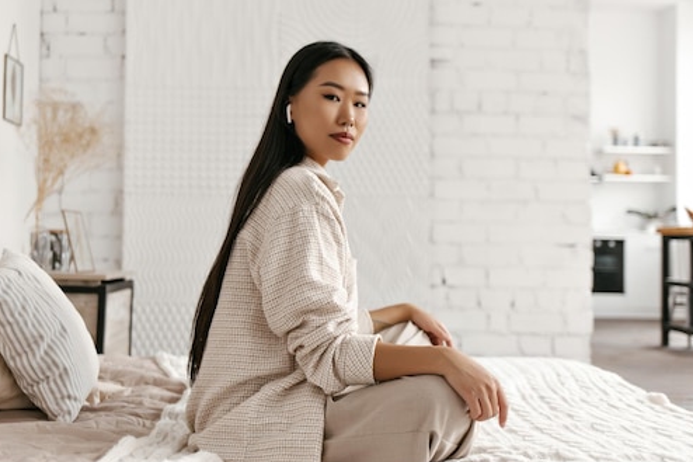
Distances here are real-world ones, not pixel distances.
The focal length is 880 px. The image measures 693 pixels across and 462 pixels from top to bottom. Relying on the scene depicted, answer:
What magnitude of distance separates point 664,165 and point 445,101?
5531 millimetres

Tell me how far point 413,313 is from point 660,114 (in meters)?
8.10

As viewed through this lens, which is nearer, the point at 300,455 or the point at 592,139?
the point at 300,455

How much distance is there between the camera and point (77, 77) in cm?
450

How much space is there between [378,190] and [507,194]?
701 millimetres

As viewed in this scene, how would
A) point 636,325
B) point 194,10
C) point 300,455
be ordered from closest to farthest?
point 300,455
point 194,10
point 636,325

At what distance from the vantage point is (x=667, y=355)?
5.81 metres

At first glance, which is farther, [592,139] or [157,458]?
[592,139]

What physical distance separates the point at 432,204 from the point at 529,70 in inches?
35.2

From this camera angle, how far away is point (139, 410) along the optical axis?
2.10 metres

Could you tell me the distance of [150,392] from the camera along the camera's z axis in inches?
91.8

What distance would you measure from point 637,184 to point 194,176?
20.7 ft

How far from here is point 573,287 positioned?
473 cm

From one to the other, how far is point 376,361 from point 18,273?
105cm

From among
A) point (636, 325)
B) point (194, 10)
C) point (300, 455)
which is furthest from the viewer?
point (636, 325)

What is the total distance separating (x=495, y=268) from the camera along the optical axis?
4692 millimetres

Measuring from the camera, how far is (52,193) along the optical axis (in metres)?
4.32

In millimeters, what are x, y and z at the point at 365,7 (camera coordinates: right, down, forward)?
(100, -1180, 4622)

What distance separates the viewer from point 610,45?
9.55m

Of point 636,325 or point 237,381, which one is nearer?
point 237,381

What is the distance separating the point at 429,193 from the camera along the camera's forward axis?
4.65 meters

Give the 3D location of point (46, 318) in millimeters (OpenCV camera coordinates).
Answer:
(-711, 207, 2067)

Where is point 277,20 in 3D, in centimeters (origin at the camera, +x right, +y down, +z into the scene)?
(-36, -110, 456)
